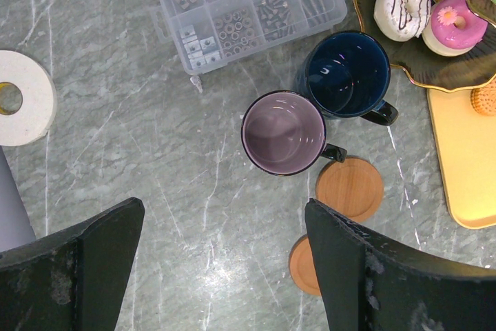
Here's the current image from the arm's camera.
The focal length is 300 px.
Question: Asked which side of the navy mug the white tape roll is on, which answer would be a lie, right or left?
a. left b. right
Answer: b. right

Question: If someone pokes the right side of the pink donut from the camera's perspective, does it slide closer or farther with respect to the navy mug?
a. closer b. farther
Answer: a. closer

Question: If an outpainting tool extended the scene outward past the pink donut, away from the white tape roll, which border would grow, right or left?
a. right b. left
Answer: a. right

